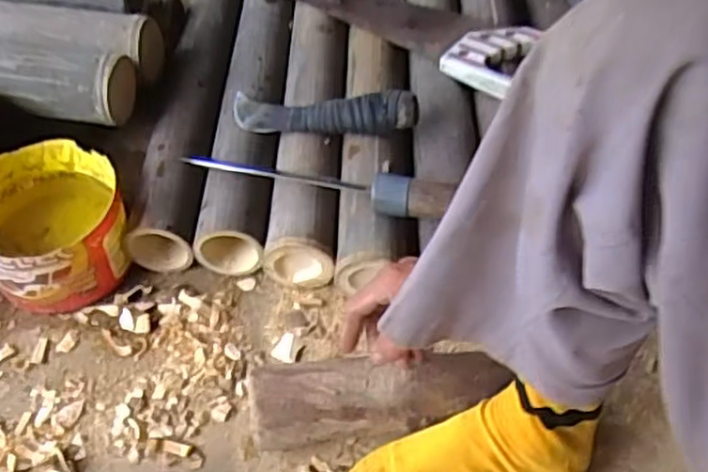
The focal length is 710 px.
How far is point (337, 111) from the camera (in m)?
0.76
